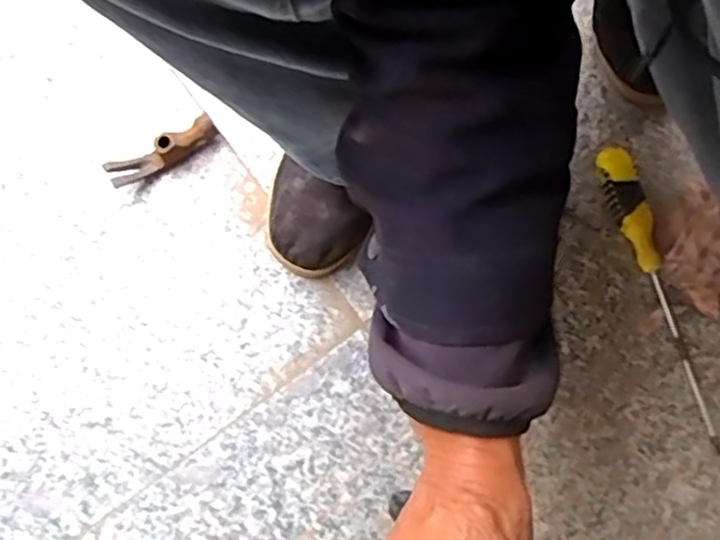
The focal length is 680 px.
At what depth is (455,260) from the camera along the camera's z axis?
1.013 feet

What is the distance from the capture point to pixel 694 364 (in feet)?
1.807

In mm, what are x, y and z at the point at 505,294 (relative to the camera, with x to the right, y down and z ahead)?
(68, 11, 318)

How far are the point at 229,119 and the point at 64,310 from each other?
21.6 centimetres

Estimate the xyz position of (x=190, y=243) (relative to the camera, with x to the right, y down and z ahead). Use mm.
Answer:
(-148, -24, 598)

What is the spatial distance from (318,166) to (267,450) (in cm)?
22.8

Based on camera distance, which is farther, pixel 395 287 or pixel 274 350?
pixel 274 350

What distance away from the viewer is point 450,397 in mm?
319

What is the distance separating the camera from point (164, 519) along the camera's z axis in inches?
21.26

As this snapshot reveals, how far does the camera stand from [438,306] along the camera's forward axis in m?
0.321

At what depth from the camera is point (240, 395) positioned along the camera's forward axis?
564 mm

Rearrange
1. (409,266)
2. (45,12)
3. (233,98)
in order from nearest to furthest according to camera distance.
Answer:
1. (409,266)
2. (233,98)
3. (45,12)

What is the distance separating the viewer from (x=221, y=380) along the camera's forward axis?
1.864ft

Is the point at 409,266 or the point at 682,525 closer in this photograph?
the point at 409,266

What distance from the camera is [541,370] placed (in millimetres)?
334

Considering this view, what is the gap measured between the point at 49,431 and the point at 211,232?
0.205 metres

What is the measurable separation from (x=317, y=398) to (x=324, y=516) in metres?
0.088

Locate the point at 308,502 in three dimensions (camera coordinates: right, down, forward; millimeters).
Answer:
(-39, 178, 540)

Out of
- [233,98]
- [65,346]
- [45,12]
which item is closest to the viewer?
[233,98]

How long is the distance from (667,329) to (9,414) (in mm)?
537

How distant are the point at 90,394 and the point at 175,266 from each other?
0.123 m

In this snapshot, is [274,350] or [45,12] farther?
[45,12]

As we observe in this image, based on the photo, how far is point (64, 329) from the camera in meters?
0.584
